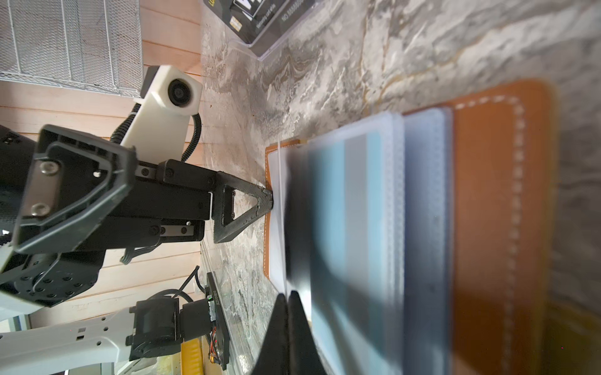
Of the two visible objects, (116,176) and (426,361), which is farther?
(116,176)

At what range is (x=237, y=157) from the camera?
0.897 feet

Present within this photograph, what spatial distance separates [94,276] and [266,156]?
0.226m

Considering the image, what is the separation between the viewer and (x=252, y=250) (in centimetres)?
23.2

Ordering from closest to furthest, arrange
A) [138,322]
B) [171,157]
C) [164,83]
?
[164,83]
[171,157]
[138,322]

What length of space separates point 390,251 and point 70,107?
0.745 metres

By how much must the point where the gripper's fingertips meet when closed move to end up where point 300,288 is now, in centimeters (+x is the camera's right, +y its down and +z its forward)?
(1.0, 0.8, 3.1)

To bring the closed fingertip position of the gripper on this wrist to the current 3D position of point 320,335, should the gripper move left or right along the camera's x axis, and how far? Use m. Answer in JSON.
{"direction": "right", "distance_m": 0.019}

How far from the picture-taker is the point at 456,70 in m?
0.061

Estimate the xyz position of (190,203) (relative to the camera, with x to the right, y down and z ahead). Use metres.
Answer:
(-0.089, 0.017, 0.196)

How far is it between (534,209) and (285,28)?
150 millimetres

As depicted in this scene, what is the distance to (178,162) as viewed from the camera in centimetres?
18.3

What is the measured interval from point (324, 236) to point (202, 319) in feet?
1.345

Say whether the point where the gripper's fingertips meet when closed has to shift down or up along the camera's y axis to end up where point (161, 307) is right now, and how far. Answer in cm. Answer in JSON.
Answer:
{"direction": "down", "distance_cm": 16.1}

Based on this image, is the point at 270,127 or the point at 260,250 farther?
the point at 260,250

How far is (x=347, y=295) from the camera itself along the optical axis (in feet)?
0.300

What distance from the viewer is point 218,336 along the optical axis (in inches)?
14.97

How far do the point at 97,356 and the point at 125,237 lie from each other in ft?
1.042

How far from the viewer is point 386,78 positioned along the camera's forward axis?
81 mm

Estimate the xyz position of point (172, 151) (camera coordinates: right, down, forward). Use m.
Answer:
(-0.105, -0.028, 0.195)

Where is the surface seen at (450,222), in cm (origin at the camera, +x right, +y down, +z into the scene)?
(4.6, 1.0, 5.9)

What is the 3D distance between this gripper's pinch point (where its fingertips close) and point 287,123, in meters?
0.108

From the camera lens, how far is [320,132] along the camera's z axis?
0.118 m

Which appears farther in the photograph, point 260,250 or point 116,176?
point 260,250

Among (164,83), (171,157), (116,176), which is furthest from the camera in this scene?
(171,157)

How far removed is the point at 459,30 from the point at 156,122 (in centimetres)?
20.0

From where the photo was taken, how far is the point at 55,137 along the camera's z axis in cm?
11.5
